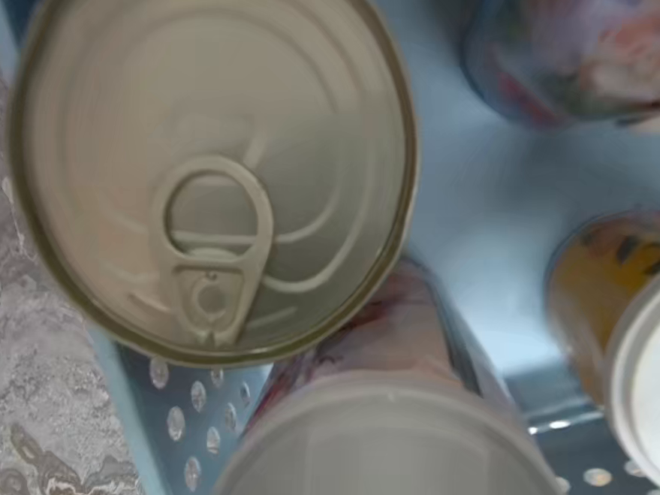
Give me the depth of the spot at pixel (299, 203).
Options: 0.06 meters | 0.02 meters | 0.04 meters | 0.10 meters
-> 0.10 meters
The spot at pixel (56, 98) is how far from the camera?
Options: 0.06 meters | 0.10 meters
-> 0.10 meters
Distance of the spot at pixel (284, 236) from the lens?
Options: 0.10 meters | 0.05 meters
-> 0.10 meters
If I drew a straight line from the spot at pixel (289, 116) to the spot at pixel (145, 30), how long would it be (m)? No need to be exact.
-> 0.03 meters.
